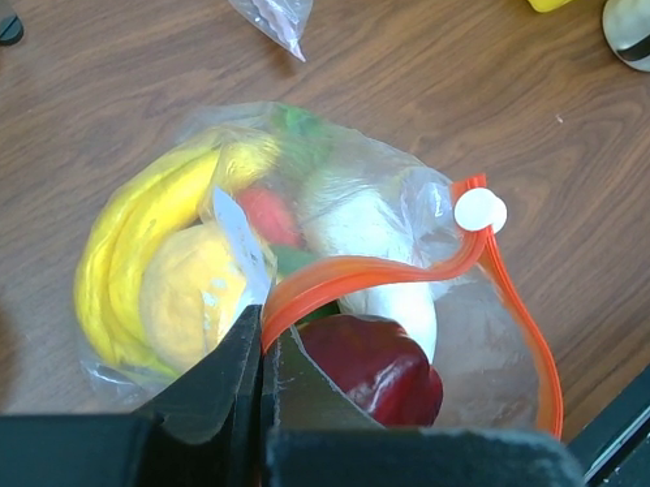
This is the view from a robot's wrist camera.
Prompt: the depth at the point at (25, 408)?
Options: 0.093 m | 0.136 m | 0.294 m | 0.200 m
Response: 0.294 m

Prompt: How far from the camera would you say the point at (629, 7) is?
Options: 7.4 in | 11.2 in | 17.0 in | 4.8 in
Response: 17.0 in

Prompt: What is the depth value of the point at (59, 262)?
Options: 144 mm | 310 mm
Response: 310 mm

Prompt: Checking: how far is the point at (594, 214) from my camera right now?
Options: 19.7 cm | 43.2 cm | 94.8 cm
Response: 43.2 cm

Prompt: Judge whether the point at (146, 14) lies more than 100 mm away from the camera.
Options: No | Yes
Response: Yes

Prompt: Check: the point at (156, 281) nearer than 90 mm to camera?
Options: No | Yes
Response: No

